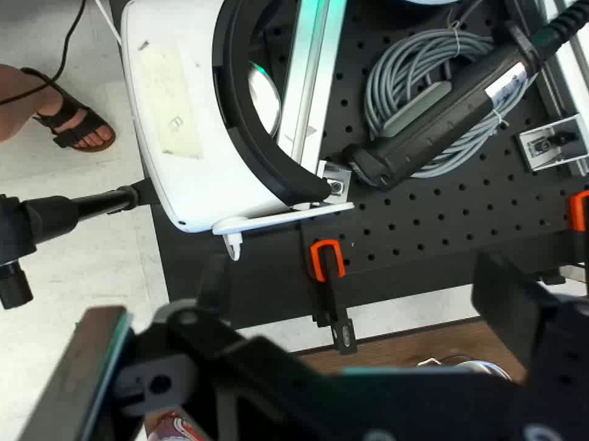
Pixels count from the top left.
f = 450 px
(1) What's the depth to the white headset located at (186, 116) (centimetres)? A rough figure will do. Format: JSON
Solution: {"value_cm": 29}
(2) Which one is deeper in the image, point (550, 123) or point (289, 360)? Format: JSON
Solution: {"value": "point (550, 123)"}
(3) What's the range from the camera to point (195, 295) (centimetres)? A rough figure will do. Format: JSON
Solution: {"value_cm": 46}
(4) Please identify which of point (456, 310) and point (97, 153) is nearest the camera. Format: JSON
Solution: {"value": "point (456, 310)"}
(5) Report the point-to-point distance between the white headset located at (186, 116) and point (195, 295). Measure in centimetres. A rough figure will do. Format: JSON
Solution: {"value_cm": 23}
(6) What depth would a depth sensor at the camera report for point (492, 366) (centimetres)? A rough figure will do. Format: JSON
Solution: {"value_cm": 49}
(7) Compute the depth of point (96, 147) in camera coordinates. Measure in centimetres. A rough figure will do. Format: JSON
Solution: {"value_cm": 110}
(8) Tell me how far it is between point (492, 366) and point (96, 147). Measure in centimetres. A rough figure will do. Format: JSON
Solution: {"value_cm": 99}
